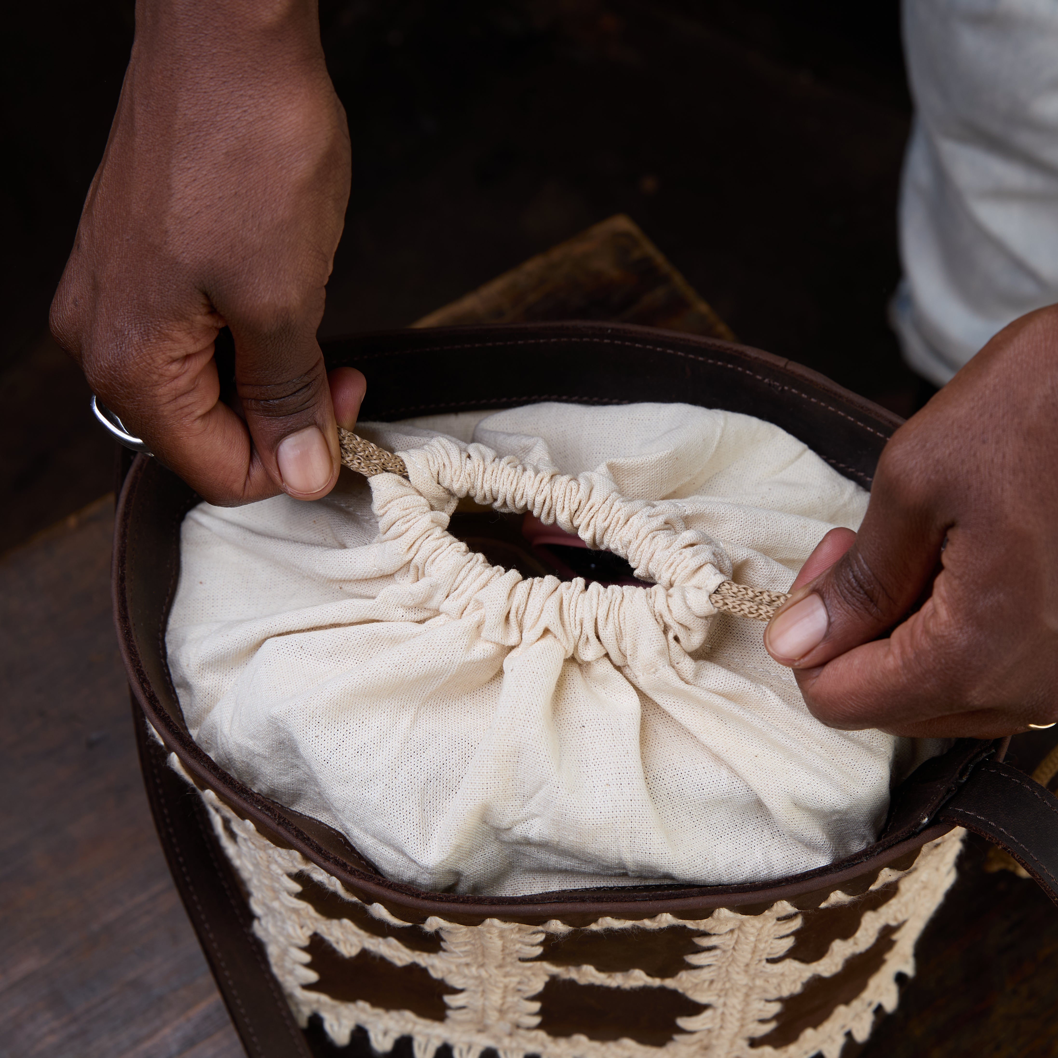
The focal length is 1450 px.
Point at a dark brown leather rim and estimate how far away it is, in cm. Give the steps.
Location: (551, 901)
Opposite edges: (120, 641), (989, 749)
Size in the image = √((989 - 120)² + (749 - 641)²) = 876 px
Physical size ≈ 24.0 cm
Depth = focal length · physical size / size in the image = 1450 · 24.0 / 876 = 39.7 cm
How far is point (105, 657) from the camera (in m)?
0.584
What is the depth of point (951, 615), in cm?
34.7
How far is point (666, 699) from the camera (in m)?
0.420
